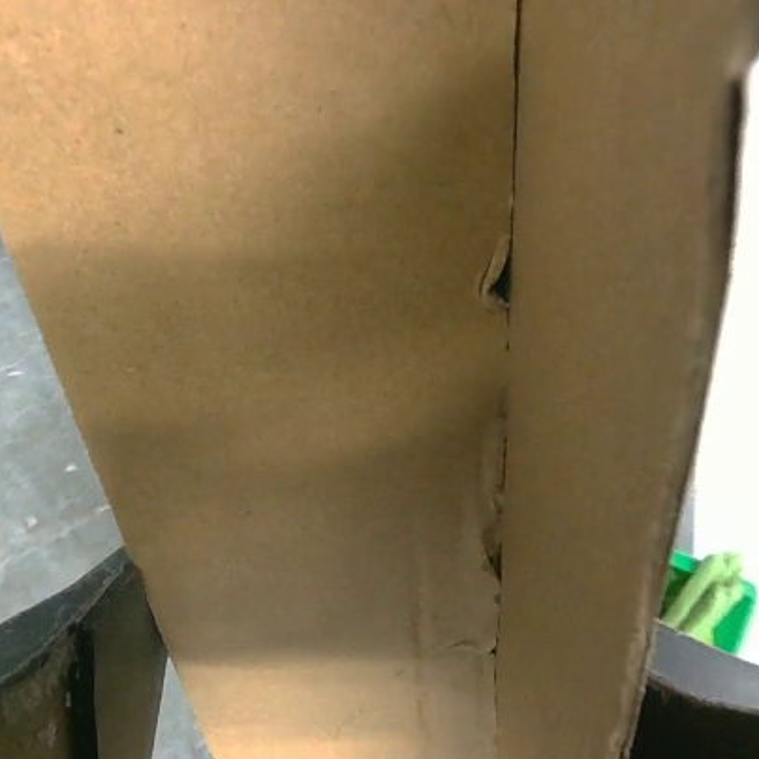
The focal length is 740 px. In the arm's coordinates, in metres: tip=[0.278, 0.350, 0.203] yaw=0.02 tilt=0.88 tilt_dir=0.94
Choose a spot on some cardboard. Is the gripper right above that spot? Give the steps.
Cardboard: pixel (250, 196)
Where the gripper would land: (329, 541)
Error right in the image ~ -0.042 m
Error up in the image ~ 0.060 m
Image right, in the arm's axes = (cos(yaw), sin(yaw)) = (cos(0.02), sin(0.02)) = (1.000, 0.020)
Image up, in the arm's axes = (-sin(yaw), cos(yaw)) = (-0.020, 1.000)
Move = error right * image right + error up * image up = -0.042 * (1.000, 0.020) + 0.060 * (-0.020, 1.000) = (-0.043, 0.059) m
Goal = tip + move = (0.278, 0.350) + (-0.043, 0.059) = (0.235, 0.409) m
Length of the move = sqrt((-0.043)**2 + 0.059**2) = 0.073 m
Lined up (within 0.02 m)? 0.073 >= 0.02, so no
